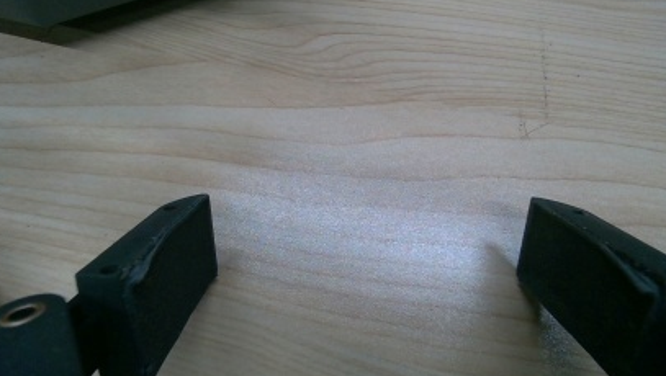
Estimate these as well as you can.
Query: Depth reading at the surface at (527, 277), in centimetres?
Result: 8.7 cm.
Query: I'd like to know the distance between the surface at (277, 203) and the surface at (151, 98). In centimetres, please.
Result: 6.8 cm.
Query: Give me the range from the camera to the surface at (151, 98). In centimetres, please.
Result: 13.6 cm.
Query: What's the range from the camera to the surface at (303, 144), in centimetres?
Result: 12.6 cm.
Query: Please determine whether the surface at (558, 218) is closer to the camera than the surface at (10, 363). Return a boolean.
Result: False
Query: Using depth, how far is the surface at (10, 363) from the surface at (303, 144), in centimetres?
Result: 9.5 cm.
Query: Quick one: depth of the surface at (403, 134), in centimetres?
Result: 12.7 cm.
